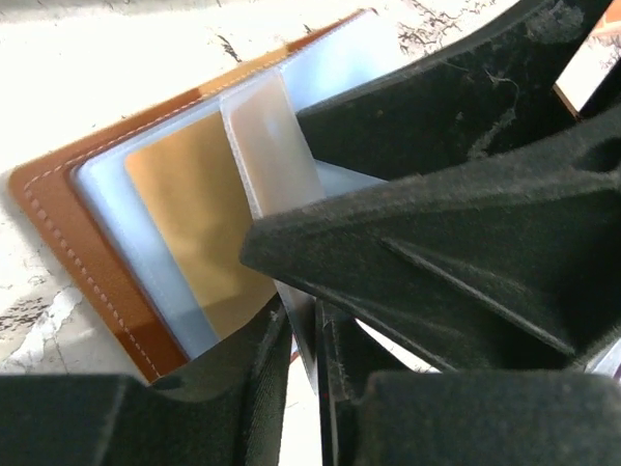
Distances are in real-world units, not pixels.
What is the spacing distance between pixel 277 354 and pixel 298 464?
113 mm

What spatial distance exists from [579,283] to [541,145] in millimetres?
34

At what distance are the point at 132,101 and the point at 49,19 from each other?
0.087 feet

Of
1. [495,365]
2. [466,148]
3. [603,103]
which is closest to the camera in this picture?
[495,365]

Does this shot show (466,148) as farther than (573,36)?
Yes

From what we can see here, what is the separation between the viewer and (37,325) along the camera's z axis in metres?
0.118

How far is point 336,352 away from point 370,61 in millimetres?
142

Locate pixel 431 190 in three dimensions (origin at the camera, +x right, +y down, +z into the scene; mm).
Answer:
(25, -9, 93)

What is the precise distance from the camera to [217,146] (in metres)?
0.145

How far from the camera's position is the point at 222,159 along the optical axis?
0.146 m

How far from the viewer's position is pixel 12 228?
0.369 feet

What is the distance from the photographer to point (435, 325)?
113 mm

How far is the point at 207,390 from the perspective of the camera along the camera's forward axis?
0.223ft

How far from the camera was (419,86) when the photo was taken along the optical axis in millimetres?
147

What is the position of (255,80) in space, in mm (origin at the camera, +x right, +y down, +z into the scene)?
(-18, -51, 152)

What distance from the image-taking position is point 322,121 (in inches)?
6.22

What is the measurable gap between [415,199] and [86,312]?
95 mm

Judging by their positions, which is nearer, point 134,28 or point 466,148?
point 134,28

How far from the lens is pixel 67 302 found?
0.402 feet

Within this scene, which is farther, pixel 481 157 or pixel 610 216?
pixel 481 157

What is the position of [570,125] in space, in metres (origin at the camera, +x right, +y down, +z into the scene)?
(0.082, -0.034, 0.139)

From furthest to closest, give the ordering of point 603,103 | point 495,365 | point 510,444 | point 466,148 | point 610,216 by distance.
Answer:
point 466,148
point 603,103
point 495,365
point 610,216
point 510,444

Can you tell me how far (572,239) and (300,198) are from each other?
0.268ft
